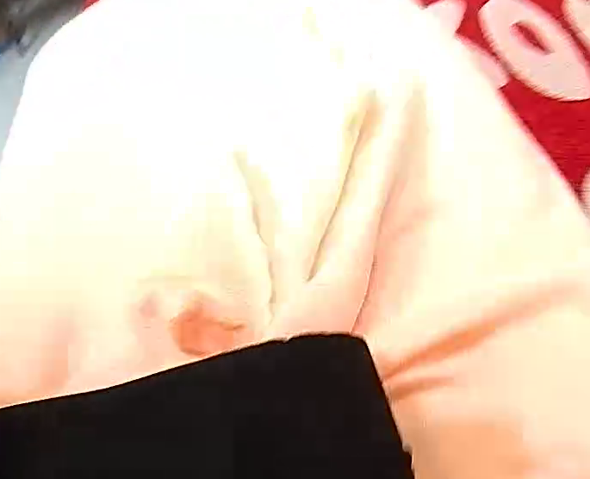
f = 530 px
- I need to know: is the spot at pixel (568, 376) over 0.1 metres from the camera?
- yes
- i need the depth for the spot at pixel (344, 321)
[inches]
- 8.1 inches
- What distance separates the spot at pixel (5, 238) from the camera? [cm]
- 26.0 centimetres
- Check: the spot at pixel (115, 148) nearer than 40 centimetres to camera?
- yes
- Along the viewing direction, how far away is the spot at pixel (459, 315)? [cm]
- 20.5 centimetres
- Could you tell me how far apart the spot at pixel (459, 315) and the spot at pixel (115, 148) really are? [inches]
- 8.2 inches
